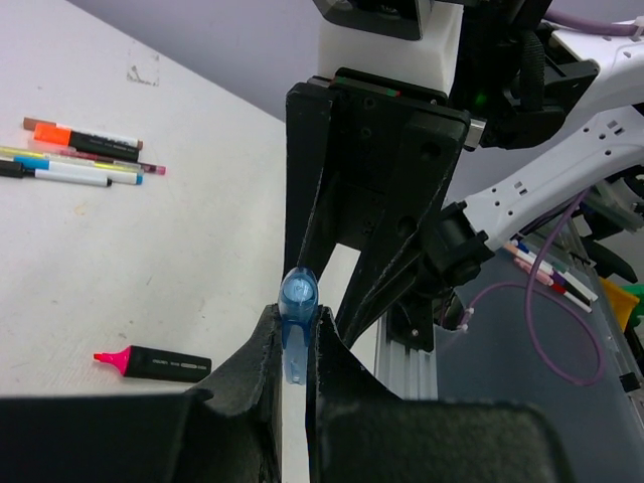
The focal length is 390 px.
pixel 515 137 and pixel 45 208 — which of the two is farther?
pixel 45 208

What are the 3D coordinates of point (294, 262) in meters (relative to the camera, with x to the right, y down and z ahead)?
(-0.016, 0.008, 0.180)

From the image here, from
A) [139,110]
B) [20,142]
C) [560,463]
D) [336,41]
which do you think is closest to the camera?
[560,463]

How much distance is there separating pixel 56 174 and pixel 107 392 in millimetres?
242

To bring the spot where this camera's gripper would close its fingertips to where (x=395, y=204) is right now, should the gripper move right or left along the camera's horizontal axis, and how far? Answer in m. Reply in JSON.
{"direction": "right", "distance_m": 0.036}

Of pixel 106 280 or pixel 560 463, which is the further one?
pixel 106 280

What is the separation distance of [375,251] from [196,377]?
26.0 cm

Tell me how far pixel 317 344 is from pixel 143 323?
0.324 meters

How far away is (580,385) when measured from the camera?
65.1 centimetres

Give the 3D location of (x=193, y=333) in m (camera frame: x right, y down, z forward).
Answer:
(-0.134, 0.088, 0.388)

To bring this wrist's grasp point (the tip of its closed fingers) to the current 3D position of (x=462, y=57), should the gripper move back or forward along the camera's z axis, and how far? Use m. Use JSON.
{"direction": "forward", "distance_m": 0.060}

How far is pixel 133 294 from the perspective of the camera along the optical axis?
1.255 feet

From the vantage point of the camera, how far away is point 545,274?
31.20 inches

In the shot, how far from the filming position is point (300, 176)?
0.571 ft

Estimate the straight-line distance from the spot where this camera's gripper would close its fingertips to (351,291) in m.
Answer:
0.031

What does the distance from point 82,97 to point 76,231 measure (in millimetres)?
222

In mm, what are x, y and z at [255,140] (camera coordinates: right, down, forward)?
(-117, -166, 625)

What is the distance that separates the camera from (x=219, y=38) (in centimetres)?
67.2

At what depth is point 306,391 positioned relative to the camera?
7.2 centimetres

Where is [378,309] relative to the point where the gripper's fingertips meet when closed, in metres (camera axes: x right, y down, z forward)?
(0.034, 0.009, 0.053)

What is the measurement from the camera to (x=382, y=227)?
167 millimetres

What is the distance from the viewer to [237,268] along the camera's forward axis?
461 millimetres

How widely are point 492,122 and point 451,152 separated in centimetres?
12.7

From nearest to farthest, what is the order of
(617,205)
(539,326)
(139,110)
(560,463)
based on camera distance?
(560,463), (139,110), (539,326), (617,205)

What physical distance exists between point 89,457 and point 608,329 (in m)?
1.012

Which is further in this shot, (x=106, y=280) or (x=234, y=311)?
(x=234, y=311)

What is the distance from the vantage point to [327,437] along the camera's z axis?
0.032m
